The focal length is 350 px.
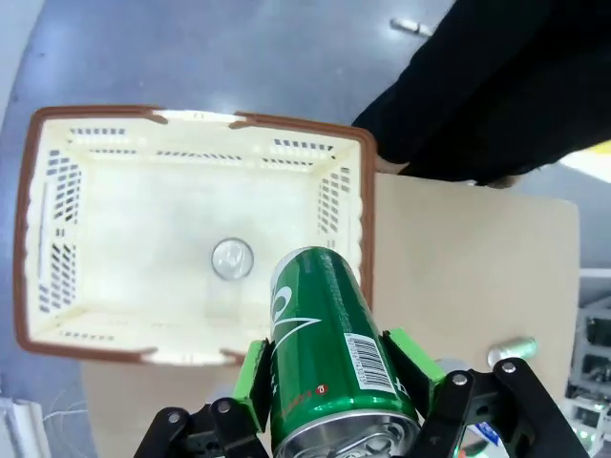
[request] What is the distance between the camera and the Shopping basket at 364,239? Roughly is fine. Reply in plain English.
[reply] The z-distance from the camera to the Shopping basket at 364,239 is 15 inches.
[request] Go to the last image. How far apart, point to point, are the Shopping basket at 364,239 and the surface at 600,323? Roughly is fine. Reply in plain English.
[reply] Taking depth into account, the Shopping basket at 364,239 and the surface at 600,323 are 105 inches apart.
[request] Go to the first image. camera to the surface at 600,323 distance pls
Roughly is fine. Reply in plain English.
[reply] The depth of the surface at 600,323 is 72 inches.
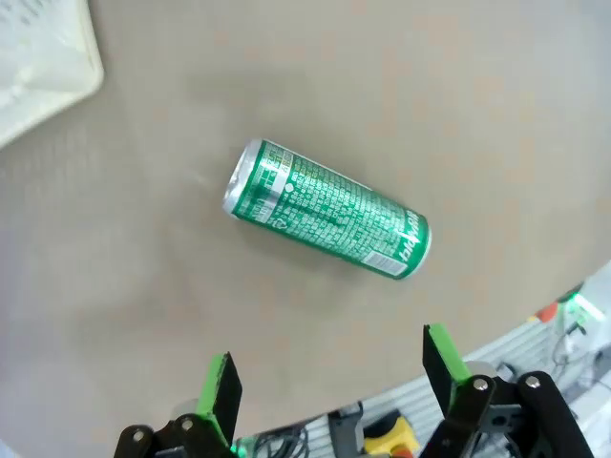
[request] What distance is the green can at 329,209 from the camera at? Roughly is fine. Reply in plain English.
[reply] In this image, the depth of the green can at 329,209 is roughly 8 inches.
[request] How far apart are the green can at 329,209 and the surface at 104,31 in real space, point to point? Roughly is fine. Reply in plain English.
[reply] Measured in 3D, the distance from the green can at 329,209 to the surface at 104,31 is 8 inches.
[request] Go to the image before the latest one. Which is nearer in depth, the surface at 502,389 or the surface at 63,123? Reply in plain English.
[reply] Between the surface at 502,389 and the surface at 63,123, the one more in the foreground is the surface at 502,389.
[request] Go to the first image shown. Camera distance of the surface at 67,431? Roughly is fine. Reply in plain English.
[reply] The estimated depth of the surface at 67,431 from the camera is 45 inches.
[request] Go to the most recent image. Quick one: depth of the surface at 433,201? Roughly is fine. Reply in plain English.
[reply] The camera's distance to the surface at 433,201 comes out to 11 inches.
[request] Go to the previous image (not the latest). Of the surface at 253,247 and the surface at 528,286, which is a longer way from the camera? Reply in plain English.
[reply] Between the surface at 253,247 and the surface at 528,286, the more distant from the lens is the surface at 528,286.
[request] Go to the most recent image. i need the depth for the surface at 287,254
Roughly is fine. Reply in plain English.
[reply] The camera is separated from the surface at 287,254 by 10 inches.
